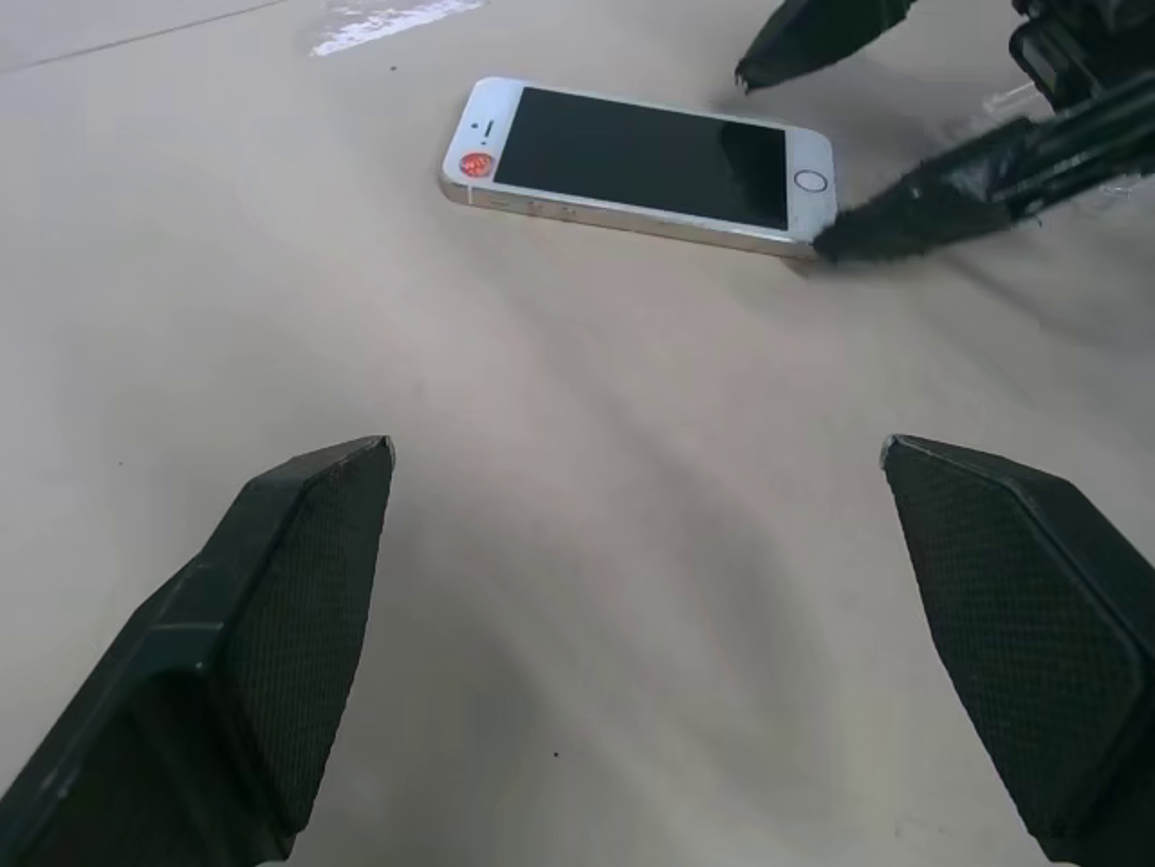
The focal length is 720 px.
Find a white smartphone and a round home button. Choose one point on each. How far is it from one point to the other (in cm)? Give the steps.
White smartphone: pixel (563, 154), depth ~ 21.7 cm
Round home button: pixel (813, 181), depth ~ 22.0 cm
Gap across the image ~ 7.8 cm
Depth gap = 22.0 - 21.7 = 0.3 cm
Distance = sqrt(gap across the image**2 + depth gap**2) = sqrt(7.8**2 + 0.3**2) = 7.8 cm
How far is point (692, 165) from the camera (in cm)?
21.9
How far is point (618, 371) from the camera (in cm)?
18.3
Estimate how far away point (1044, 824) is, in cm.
6.8
